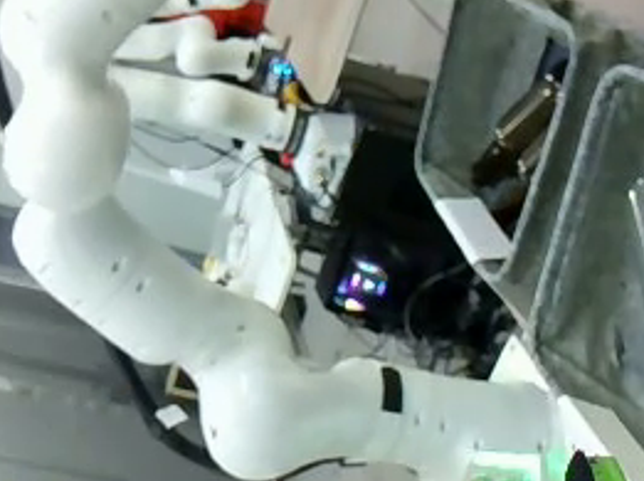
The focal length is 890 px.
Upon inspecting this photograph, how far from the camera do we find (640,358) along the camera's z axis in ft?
2.069

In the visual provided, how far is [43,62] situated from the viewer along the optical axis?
647mm

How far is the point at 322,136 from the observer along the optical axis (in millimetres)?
1972

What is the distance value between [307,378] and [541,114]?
35.9cm

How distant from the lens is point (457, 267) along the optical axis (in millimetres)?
2478

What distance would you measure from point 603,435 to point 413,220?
63.34 inches

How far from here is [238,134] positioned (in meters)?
2.000

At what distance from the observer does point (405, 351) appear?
2.775m

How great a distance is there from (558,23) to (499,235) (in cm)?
20.9

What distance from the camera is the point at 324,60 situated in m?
1.924

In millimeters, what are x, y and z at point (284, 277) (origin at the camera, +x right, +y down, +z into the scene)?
(-82, 82, 2010)

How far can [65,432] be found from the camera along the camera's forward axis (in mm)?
3970

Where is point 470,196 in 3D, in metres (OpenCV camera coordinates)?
(0.150, -0.045, 0.904)

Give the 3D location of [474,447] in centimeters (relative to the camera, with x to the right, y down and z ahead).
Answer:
(16.7, 22.4, 95.3)

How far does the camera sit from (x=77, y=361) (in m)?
4.473
